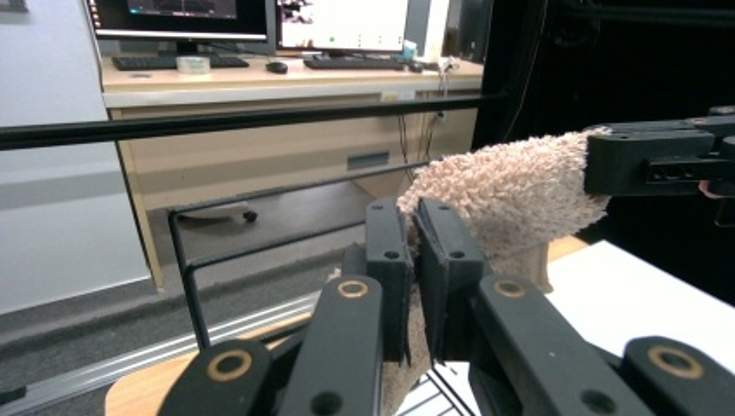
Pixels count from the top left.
closer to camera: point x=356, y=70 or point x=671, y=84?
Answer: Point x=671, y=84.
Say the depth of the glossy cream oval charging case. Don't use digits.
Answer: Not visible.
towel visible?
Answer: Yep.
If I'm looking through this camera, how far away is point x=240, y=85? Don't use digits.
Answer: Forty-eight inches.
